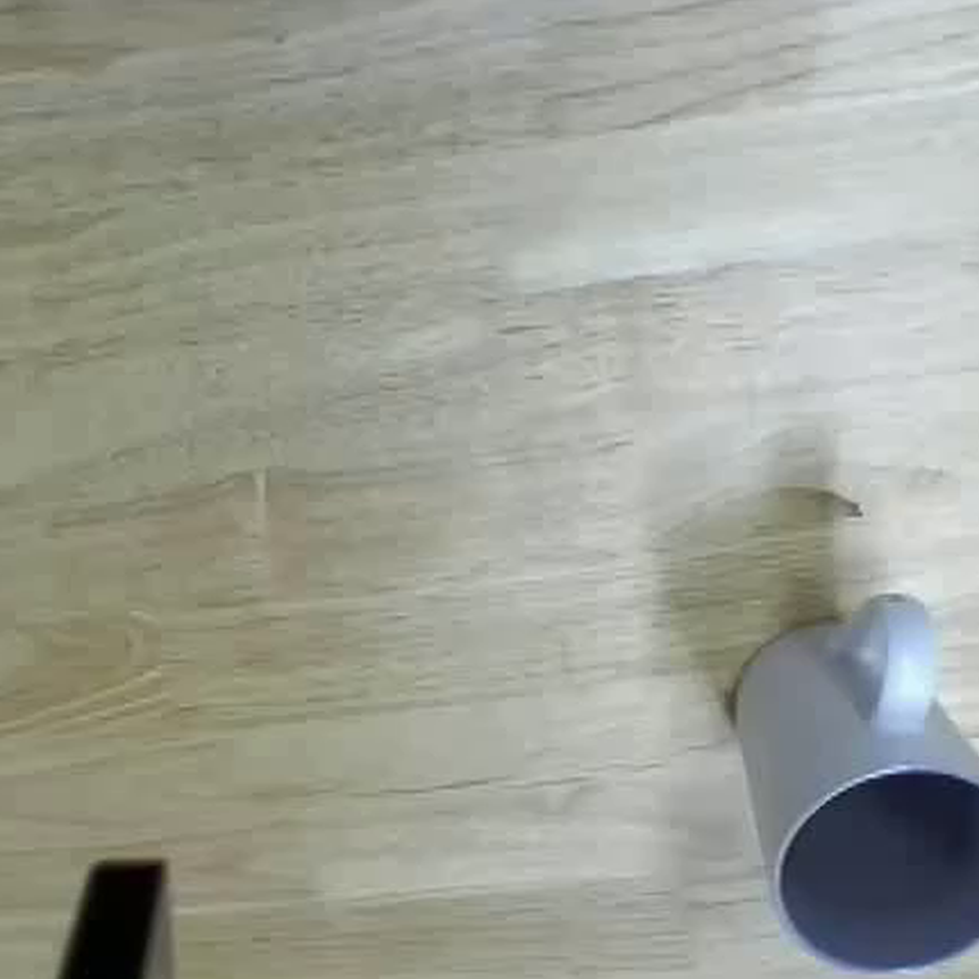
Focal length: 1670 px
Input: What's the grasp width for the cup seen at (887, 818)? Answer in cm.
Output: Something like 7.4 cm.
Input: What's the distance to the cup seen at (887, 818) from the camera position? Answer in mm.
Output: Its depth is about 643 mm.
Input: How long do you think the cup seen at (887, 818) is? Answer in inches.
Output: 5.3 in.
